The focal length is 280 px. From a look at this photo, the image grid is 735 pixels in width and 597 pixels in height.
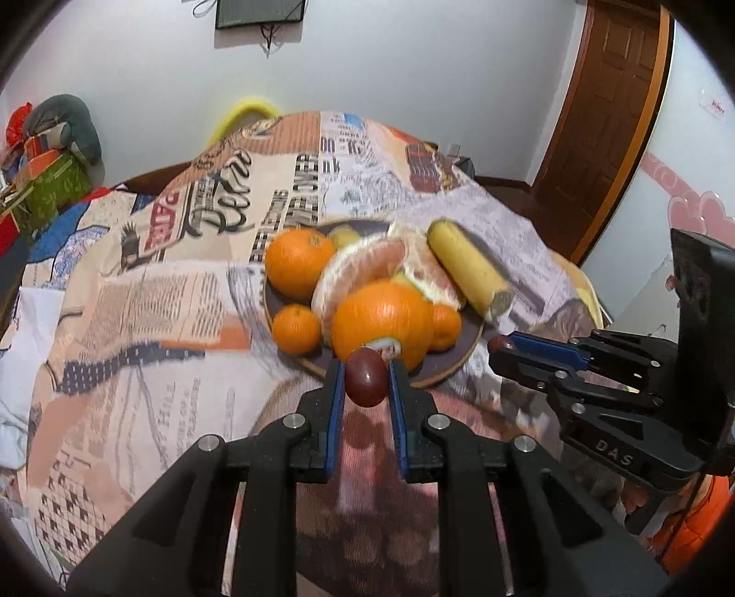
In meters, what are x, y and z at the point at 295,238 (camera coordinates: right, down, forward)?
(-0.058, -0.046, 0.216)

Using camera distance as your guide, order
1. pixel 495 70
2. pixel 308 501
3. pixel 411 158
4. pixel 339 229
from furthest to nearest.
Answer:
1. pixel 495 70
2. pixel 411 158
3. pixel 339 229
4. pixel 308 501

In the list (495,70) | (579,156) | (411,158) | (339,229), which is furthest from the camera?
(579,156)

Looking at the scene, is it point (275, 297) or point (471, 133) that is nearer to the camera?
point (275, 297)

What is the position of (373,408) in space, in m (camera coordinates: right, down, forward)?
(0.003, 0.076, 0.182)

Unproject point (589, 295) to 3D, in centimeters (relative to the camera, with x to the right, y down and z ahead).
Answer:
(35.4, -0.2, 35.3)

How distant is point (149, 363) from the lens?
0.163m

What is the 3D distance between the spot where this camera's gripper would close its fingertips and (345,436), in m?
0.066

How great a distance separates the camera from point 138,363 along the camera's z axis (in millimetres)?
160

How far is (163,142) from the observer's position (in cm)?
99.2

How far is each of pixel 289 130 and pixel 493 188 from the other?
195.0 cm

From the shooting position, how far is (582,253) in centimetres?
110.1

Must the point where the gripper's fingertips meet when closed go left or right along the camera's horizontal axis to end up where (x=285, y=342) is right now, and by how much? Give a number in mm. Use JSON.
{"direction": "left", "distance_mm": 54}

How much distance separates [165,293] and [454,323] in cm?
25.1

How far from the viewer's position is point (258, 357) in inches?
7.59

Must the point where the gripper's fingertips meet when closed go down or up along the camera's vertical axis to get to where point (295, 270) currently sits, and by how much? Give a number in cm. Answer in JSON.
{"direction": "up", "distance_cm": 5.4}

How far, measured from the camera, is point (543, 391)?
0.125m

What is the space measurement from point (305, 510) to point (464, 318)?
0.645 feet

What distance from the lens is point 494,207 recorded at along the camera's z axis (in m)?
0.427

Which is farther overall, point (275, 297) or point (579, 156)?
point (579, 156)

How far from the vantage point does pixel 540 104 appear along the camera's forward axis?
1.464 m

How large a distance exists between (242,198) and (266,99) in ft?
3.636

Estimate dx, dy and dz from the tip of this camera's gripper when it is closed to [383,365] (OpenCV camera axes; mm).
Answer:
(6, -6, -13)

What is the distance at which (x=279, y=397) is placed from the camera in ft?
0.580

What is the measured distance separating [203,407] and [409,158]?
0.556 m

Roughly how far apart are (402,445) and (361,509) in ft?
0.334
